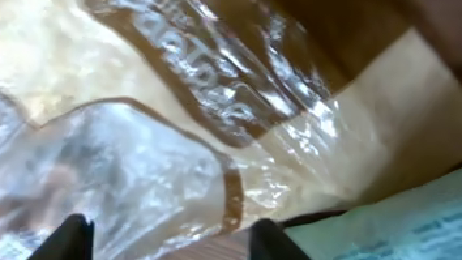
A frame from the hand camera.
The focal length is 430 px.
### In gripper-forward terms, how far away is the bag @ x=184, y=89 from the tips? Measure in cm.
4.5 centimeters.

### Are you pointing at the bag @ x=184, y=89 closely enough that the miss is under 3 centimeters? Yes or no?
Yes.

